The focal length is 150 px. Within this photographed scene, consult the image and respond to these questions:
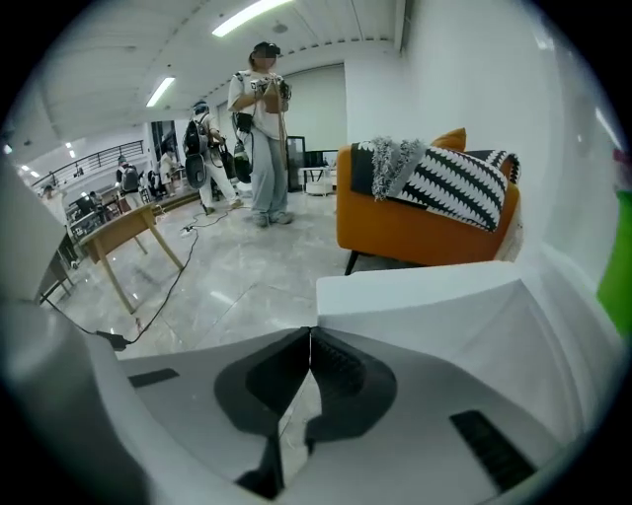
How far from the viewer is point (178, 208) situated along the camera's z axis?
98.91 inches

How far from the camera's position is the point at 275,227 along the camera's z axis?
127.9 cm

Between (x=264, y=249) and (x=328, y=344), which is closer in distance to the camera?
(x=328, y=344)

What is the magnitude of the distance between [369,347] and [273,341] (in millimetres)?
57

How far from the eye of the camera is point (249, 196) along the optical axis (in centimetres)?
260.4

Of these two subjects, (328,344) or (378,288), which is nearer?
(328,344)

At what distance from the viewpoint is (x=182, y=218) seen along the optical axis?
182.7 cm

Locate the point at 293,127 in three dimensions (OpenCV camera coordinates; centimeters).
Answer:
(-37.3, -260.3, 248.1)

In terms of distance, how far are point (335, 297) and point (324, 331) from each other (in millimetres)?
28

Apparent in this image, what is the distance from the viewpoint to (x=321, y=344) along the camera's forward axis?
0.09 metres

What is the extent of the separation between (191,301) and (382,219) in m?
0.90

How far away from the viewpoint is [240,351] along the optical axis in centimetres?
6.3

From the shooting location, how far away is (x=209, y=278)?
71.8cm

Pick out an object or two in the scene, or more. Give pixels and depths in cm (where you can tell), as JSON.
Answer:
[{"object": "black-and-white zigzag throw", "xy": [463, 182]}, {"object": "orange armchair", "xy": [416, 233], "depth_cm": 45.2}]

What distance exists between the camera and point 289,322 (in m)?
0.51

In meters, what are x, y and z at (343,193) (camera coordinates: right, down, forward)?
(0.111, -0.218, 0.501)

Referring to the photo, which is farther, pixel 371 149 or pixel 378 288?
pixel 371 149

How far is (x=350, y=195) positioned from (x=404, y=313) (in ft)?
1.53
